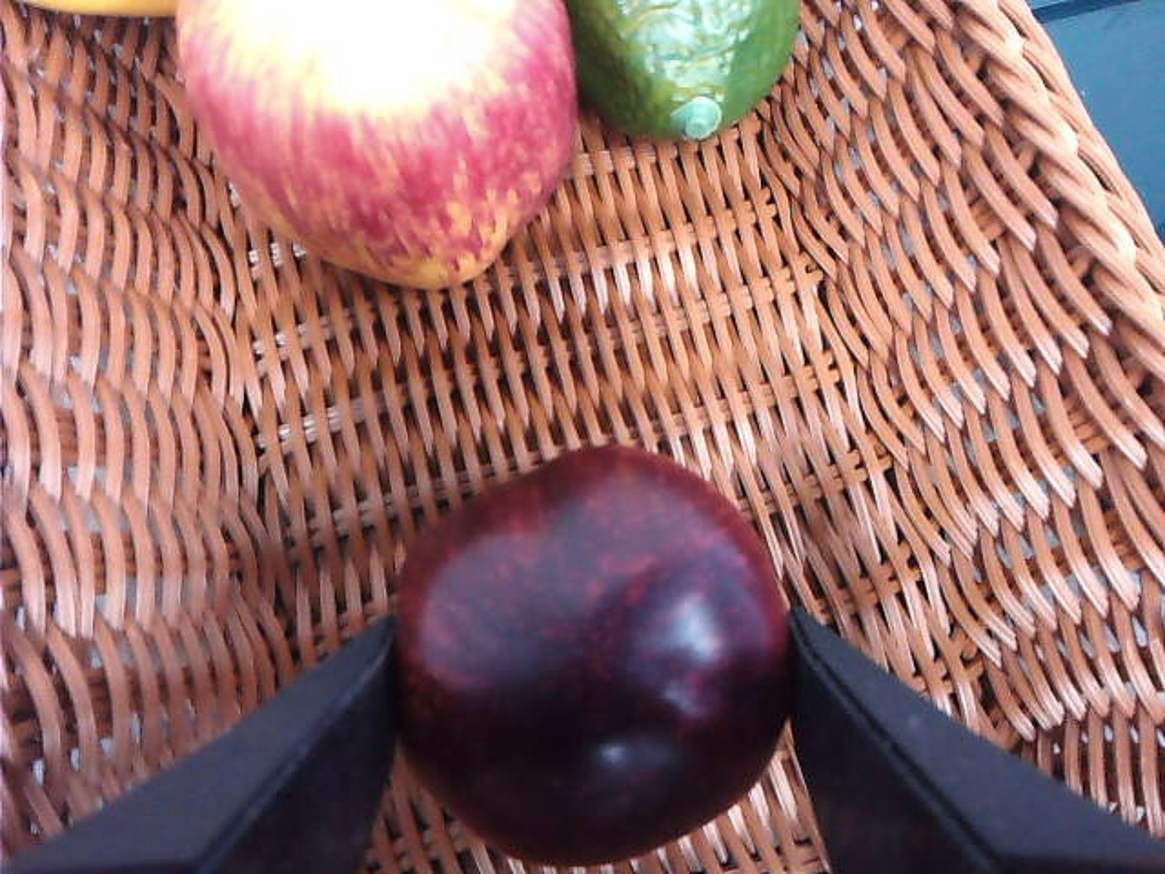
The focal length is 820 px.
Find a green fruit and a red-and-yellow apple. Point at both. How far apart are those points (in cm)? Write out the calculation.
Green fruit: pixel (668, 68), depth ~ 16.0 cm
Red-and-yellow apple: pixel (394, 132), depth ~ 13.3 cm
Gap in the image plane ~ 5.2 cm
Depth gap = 16.0 - 13.3 = 2.7 cm
Straight-line distance = sqrt(gap in the image plane**2 + depth gap**2) = sqrt(5.2**2 + 2.7**2) = 5.9 cm
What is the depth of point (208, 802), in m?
0.076
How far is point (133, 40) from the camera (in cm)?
18.4
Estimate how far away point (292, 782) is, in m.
0.086
